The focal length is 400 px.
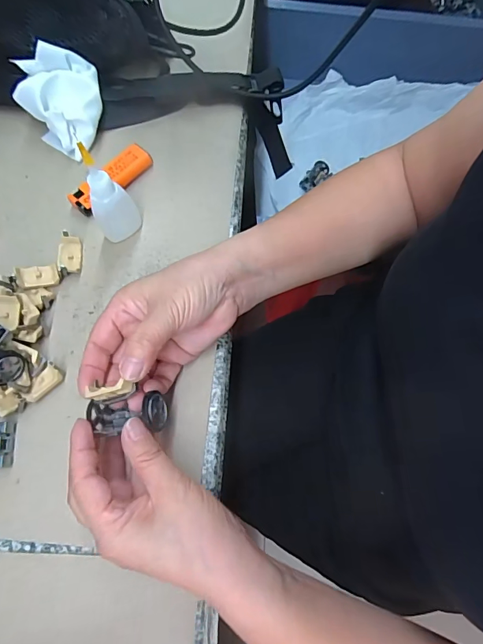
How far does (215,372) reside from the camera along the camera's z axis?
1.046ft

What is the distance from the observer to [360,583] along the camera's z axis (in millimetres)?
384

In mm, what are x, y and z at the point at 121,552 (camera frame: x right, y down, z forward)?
(-66, 128, 212)

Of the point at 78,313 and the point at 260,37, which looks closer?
the point at 78,313

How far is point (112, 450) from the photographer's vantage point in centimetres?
28.7

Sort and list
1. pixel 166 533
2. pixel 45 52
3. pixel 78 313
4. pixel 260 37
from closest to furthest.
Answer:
pixel 166 533
pixel 78 313
pixel 45 52
pixel 260 37

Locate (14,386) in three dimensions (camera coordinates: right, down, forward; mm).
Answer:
(-166, 50, 296)

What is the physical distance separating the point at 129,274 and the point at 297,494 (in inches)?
11.01

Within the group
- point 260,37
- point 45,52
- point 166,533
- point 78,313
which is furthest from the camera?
point 260,37

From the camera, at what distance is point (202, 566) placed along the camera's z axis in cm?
21.0

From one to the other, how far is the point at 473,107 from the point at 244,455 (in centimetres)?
36.7

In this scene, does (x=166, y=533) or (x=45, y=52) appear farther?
(x=45, y=52)

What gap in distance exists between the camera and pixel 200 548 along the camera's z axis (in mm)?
212

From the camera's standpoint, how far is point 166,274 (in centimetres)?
28.6

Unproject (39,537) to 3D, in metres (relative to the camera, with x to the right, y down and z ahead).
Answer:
(-0.143, 0.156, 0.277)

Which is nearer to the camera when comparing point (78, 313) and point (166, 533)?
point (166, 533)

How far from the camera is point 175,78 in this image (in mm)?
400

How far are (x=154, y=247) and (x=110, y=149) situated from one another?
0.113m

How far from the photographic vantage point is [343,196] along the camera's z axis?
344 mm

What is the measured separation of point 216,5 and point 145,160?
0.283m

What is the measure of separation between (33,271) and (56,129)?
0.136 metres

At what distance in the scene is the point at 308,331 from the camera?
43.8 cm

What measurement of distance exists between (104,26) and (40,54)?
2.40 inches
